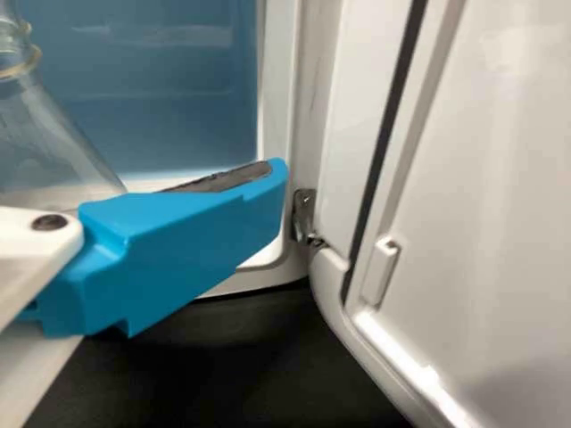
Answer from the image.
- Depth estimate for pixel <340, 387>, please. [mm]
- About 192 mm.
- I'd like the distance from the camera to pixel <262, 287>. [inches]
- It's 9.1 in away.
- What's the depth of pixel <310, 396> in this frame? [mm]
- Its depth is about 189 mm.
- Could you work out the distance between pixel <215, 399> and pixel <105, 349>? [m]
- Around 0.066 m.
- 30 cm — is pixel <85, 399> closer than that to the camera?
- Yes.
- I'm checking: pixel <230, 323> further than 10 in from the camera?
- No.
